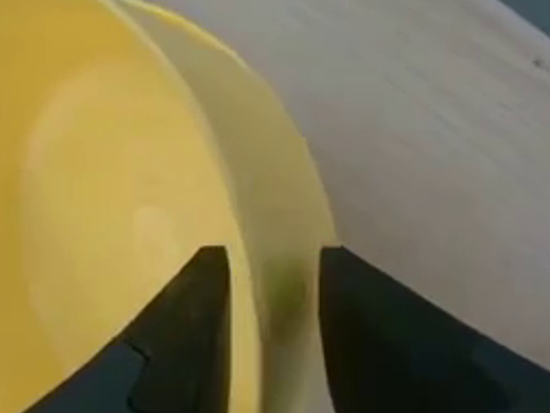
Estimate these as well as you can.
(1) What's the depth of the spot at column 377, row 238 in this frame? No need to be exact. Tell me briefly.
Solution: Close to 190 mm.
(2) Figure out the depth difference between the spot at column 438, row 114 and the closer spot at column 148, row 261
No need to be exact. Tell me briefly.
Solution: 28 mm farther.
(3) Length of the straight line joining the spot at column 377, row 238 and the spot at column 379, row 381? No need to be exact. Tell me briefly.
Solution: Around 110 mm, point to point.
(4) how far away is the spot at column 425, row 46 from the camera in this shot
No need to be exact. Tell me briefly.
Solution: Somewhere near 185 mm.
(5) What depth would a depth sensor at the camera report for the spot at column 364, row 222? No need to be exact. Tell me briefly.
Solution: Close to 190 mm.
(6) Give me the range from the camera to the spot at column 379, row 381. No need to be exact. Tell me briefly.
Solution: Roughly 81 mm from the viewpoint.
(7) What's the depth of the spot at column 88, row 159 in this frame? No need to be exact. Answer in a sentence.
Solution: The camera is 156 mm from the spot at column 88, row 159.
